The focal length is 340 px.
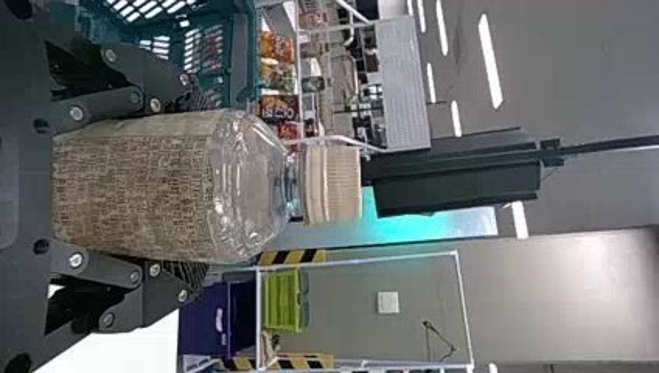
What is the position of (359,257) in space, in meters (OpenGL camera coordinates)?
(0.162, -0.463, -2.168)

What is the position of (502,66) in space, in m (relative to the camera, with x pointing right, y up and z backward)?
(1.975, 1.398, -3.936)

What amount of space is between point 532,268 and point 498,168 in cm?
88.1

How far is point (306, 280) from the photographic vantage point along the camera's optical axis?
6.897ft

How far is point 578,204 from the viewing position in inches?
100.68

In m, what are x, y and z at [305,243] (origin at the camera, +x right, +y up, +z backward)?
(-0.196, -0.391, -2.273)

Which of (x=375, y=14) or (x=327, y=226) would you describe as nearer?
(x=327, y=226)

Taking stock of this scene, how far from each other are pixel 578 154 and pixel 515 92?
262.3 centimetres

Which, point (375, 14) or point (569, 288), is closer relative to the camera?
point (569, 288)

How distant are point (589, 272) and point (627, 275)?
17.7cm

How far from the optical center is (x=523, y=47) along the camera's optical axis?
3426mm

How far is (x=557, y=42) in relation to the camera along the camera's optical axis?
2811 millimetres

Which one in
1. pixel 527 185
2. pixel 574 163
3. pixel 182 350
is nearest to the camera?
pixel 527 185

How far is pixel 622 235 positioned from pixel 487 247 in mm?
728

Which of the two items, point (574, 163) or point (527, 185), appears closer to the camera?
point (527, 185)

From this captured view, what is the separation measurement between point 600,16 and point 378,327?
8.395 ft

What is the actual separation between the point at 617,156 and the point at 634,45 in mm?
662

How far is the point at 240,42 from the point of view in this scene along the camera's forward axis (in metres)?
0.555

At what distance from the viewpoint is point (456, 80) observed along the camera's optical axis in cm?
605.6

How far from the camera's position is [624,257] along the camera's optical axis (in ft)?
6.094

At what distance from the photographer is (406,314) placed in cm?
201.4

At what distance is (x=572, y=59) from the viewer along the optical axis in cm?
259.9

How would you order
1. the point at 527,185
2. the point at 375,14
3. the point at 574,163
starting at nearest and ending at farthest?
the point at 527,185, the point at 574,163, the point at 375,14
